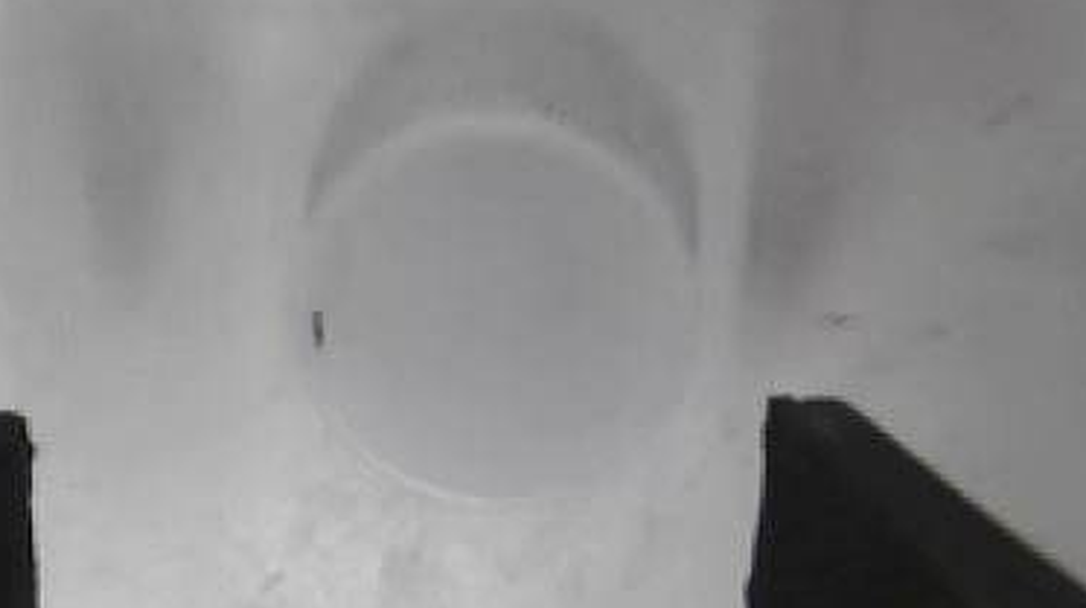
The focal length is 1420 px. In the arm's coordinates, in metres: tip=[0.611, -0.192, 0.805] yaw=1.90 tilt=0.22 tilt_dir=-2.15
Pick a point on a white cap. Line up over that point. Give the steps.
White cap: pixel (499, 295)
Where the gripper would land: (427, 392)
Gap right in the image: about 0.007 m
Gap up in the image: about 0.010 m
Image right, in the arm's axes = (cos(yaw), sin(yaw)) = (cos(1.90), sin(1.90)) = (-0.323, 0.946)
Image up, in the arm's axes = (-sin(yaw), cos(yaw)) = (-0.946, -0.323)
Move = gap right * image right + gap up * image up = 0.007 * (-0.323, 0.946) + 0.010 * (-0.946, -0.323) = (-0.012, 0.003) m
Goal = tip + move = (0.611, -0.192) + (-0.012, 0.003) = (0.599, -0.189) m
Length of the move = sqrt((-0.012)^2 + 0.003^2) = 0.012 m
Lined up already (within 0.02 m)? 0.012 < 0.02, so yes
